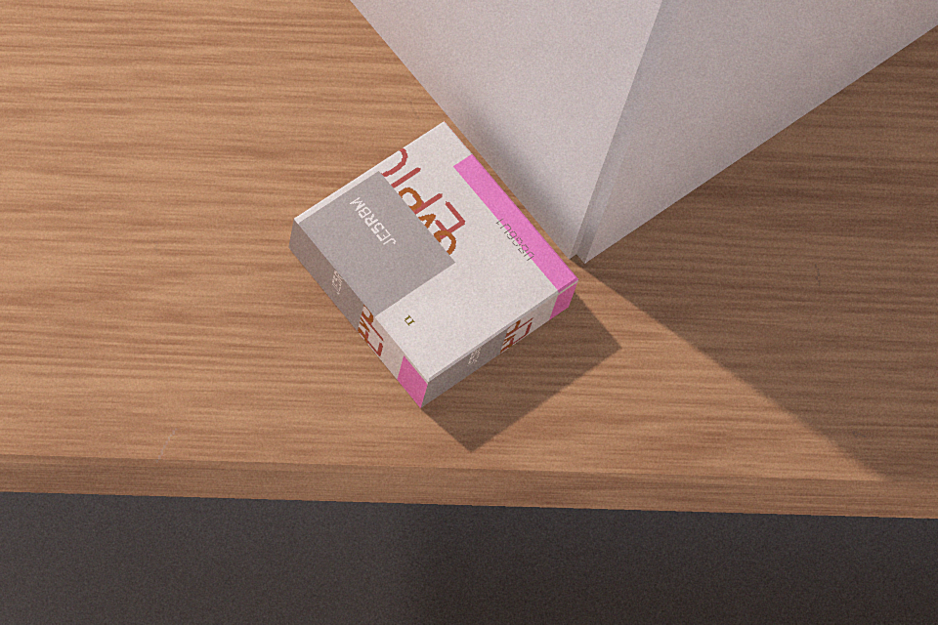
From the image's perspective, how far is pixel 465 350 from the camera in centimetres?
111.2

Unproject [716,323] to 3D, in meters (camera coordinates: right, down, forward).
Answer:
(0.085, 0.004, 1.155)

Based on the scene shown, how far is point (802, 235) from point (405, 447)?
0.537ft

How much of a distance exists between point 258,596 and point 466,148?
0.819m

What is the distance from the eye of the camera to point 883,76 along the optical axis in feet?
3.952

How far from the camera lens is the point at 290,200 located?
115.3cm

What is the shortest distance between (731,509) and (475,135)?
156 mm

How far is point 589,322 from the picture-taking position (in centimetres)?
114.9

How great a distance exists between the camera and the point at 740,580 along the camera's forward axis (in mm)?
1967

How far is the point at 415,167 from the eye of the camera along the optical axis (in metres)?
1.138

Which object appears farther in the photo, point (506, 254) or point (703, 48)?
point (506, 254)

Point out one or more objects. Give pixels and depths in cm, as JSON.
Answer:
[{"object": "box", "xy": [432, 264], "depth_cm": 112.4}]

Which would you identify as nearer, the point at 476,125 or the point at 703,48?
the point at 703,48

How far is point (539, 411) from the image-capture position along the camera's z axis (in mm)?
1132

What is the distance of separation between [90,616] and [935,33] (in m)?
0.836

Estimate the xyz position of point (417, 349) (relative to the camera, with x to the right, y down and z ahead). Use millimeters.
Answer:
(-17, 12, 1110)

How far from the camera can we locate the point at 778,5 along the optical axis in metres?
1.064
